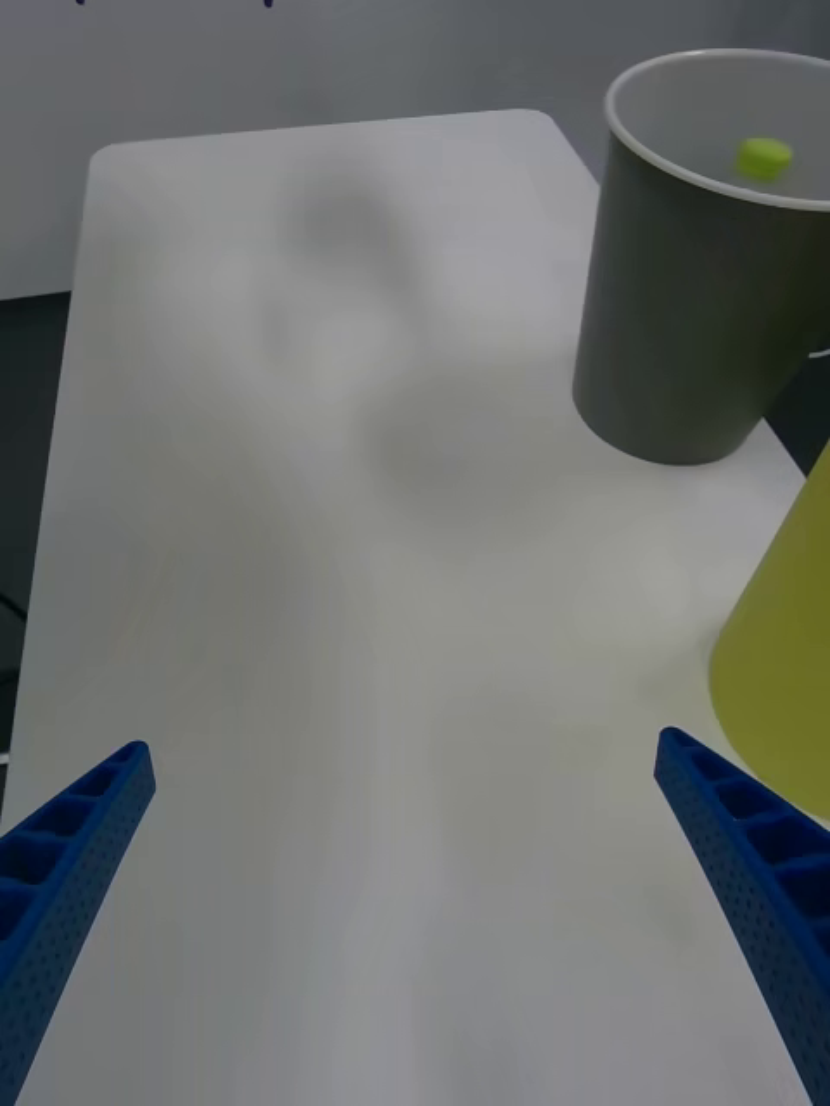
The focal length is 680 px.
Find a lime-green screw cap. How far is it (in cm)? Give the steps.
Location: (759, 159)
Edges: (765, 139), (765, 180)
Size in the image = 180 - 139 = 41 px
Real size: about 2.5 cm
Distance = focal length * real size / size in the image = 680 * 2.5 / 41 = 41.5 cm
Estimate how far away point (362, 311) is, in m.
0.670
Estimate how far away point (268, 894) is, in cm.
36.9
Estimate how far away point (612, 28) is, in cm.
166.7
